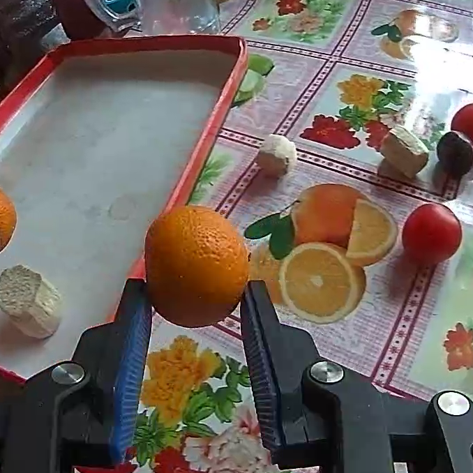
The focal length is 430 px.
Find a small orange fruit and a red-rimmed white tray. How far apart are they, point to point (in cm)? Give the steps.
Small orange fruit: at (194, 253), depth ≈ 11.0 cm
Red-rimmed white tray: at (105, 133), depth ≈ 33.9 cm
Gap across the image ≈ 9.0 cm
Depth gap = 33.9 - 11.0 = 22.9 cm
Straight-line distance = √(gap across the image² + depth gap²) = √(9.0² + 22.9²) = 24.6 cm
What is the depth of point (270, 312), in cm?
10.2
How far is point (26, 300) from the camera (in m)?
0.21
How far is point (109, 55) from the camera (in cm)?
40.8
